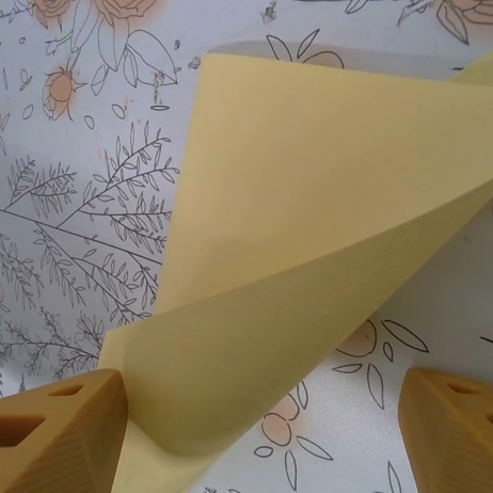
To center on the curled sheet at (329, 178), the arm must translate right.
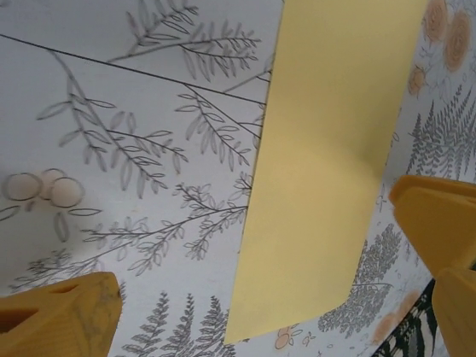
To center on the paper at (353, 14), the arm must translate right.
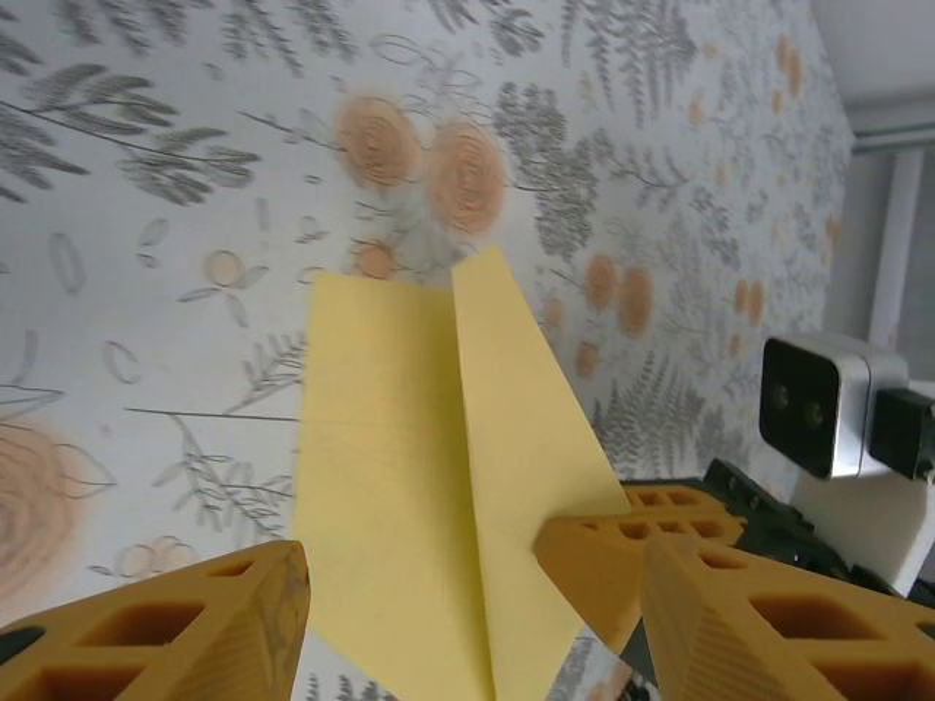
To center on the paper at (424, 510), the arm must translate left.
